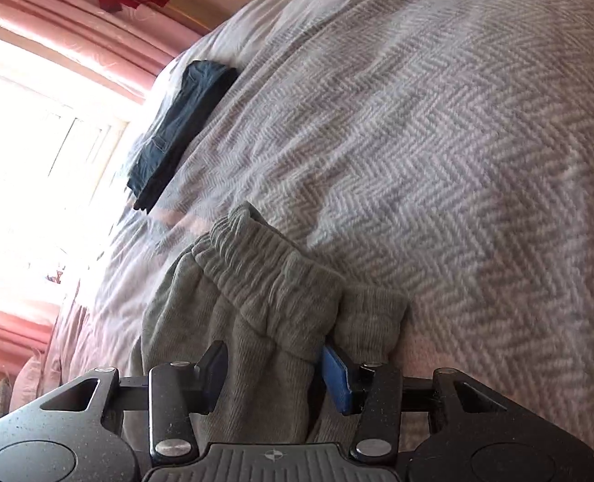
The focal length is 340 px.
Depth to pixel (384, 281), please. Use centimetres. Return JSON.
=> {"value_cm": 16.9}
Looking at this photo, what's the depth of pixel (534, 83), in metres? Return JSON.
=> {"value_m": 0.122}
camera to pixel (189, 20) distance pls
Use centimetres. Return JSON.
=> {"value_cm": 150.3}
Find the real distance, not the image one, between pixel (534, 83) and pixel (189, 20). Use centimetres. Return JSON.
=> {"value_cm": 192.1}
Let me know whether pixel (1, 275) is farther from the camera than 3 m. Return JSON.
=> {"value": false}
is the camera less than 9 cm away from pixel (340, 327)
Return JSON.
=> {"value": false}
